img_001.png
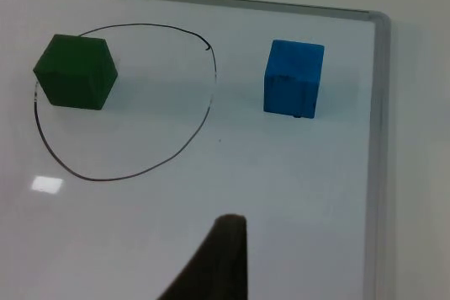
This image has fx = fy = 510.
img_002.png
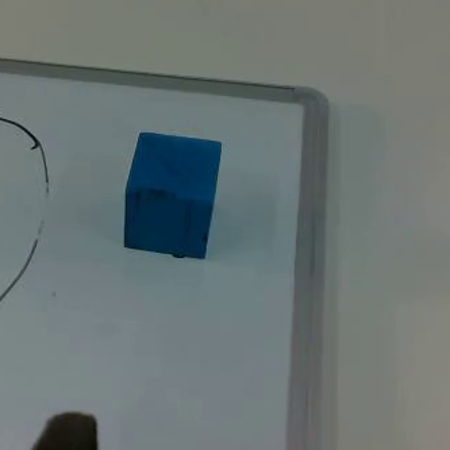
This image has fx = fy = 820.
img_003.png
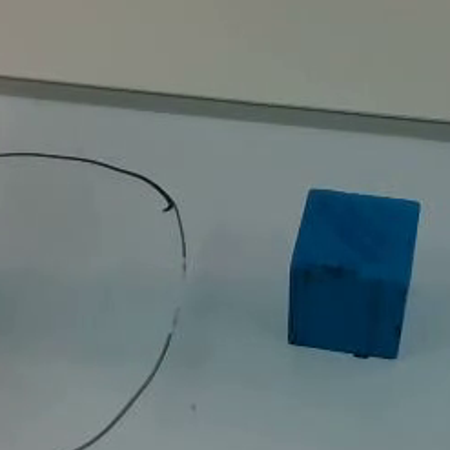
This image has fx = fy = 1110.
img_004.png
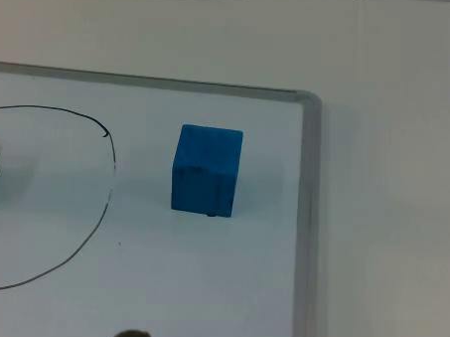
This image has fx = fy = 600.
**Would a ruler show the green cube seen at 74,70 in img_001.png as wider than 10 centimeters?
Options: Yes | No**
No

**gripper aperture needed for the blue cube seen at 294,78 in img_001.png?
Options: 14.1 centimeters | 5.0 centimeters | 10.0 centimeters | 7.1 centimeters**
5.0 centimeters

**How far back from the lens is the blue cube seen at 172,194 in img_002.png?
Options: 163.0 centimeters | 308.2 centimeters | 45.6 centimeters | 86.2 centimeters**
45.6 centimeters

